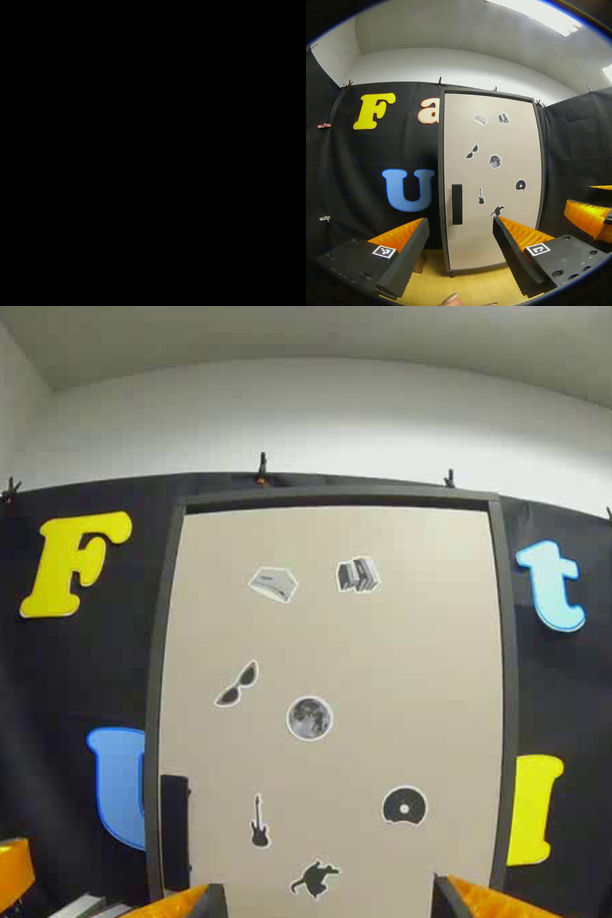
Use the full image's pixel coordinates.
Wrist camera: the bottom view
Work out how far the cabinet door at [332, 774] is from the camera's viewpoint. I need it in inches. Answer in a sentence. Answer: The z-distance from the camera to the cabinet door at [332, 774] is 14.9 inches.
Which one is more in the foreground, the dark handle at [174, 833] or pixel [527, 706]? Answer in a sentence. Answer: Looking at the dark handle at [174, 833] and pixel [527, 706], the camera sits closer to the dark handle at [174, 833].
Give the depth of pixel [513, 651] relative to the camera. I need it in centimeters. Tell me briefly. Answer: The camera is separated from pixel [513, 651] by 38.5 centimeters.
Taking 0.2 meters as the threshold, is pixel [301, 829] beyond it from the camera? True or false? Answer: true
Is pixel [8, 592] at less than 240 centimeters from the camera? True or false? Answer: true
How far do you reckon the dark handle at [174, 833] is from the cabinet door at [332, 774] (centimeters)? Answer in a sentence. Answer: The dark handle at [174, 833] and the cabinet door at [332, 774] sit about 18.1 centimeters from each other.
